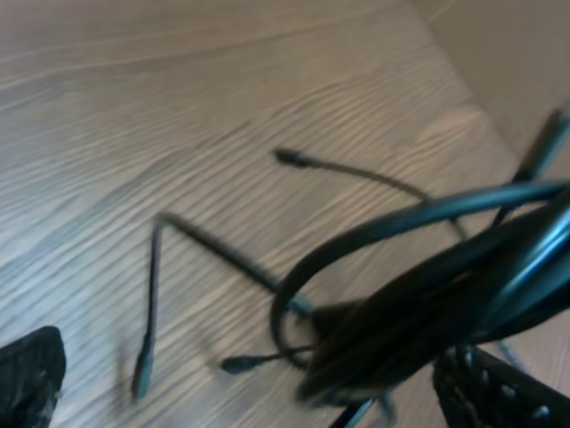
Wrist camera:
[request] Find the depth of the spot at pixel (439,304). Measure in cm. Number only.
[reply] 11.8
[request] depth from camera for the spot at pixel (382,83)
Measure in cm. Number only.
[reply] 57.0
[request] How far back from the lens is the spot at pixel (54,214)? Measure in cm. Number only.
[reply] 26.4
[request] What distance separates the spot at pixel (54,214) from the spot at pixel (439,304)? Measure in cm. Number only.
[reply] 25.9
